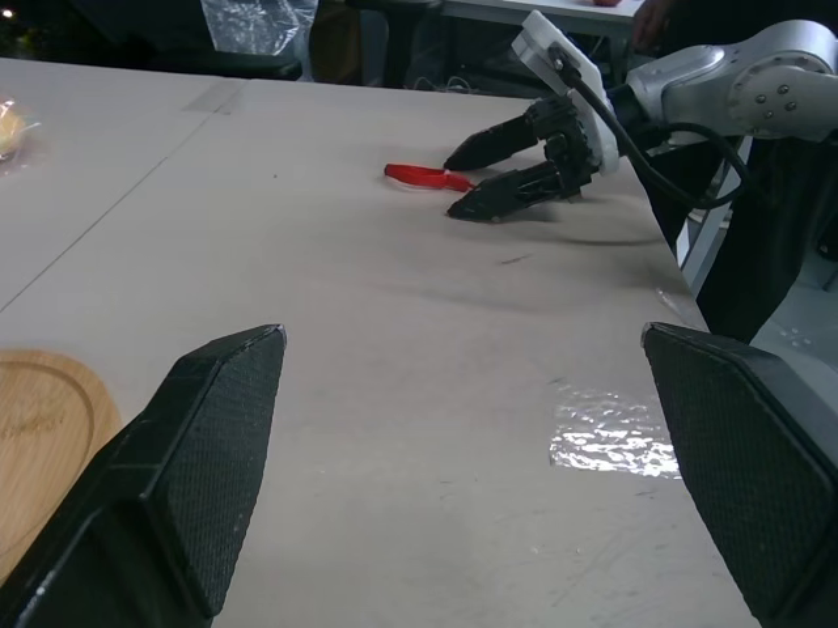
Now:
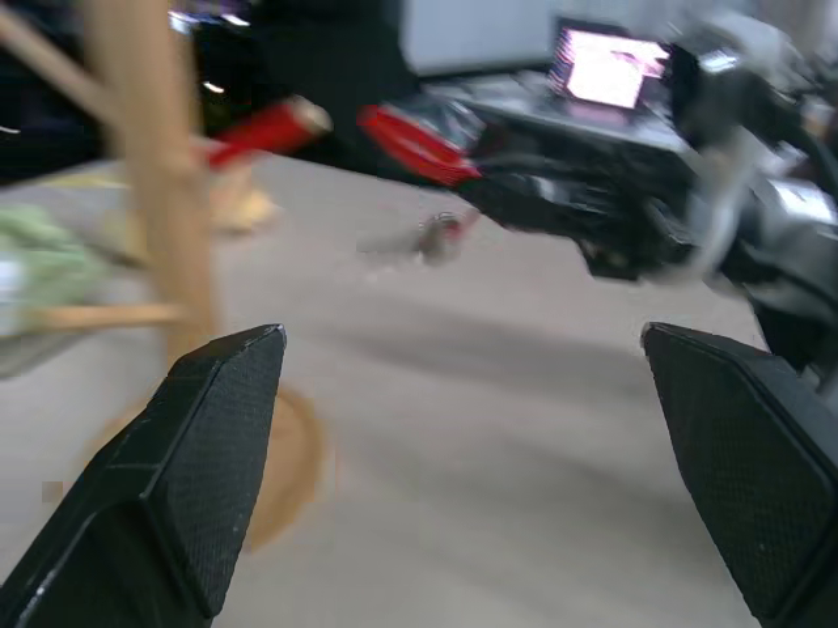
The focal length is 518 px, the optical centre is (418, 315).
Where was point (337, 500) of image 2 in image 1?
hidden
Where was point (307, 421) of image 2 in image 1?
[91, 396]
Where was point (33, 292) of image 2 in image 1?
out of view
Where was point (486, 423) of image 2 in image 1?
[335, 342]
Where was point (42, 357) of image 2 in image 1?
out of view
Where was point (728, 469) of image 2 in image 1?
on the gripper
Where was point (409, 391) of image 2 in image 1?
[234, 325]
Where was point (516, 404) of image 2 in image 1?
[370, 312]
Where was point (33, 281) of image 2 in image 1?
out of view
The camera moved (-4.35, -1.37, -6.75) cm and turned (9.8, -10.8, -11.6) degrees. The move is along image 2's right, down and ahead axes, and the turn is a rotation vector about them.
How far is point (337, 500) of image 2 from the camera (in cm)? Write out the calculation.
Same point in image 1: hidden, so can't triangulate
Estimated depth ≈ 27.9 cm
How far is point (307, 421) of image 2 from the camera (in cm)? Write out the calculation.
Same point in image 1: (91, 396)
Lens distortion: small
With the camera's turn undone = (91, 396) rotated by (-9.8, 10.8, 11.6) degrees = (190, 422)
Shift in x = 190 − 307 = -117 px
Pixels from centre = 190 − 418 = -228 px
Depth = (focal length × move right − pixels from centre × move ahead) ÷ shift = (518 × (-4.35) − (-228) × (-6.75)) ÷ (-117) = (-2253.3 − 1539) ÷ (-117) = -3792.3 ÷ (-117) = 32.4 cm
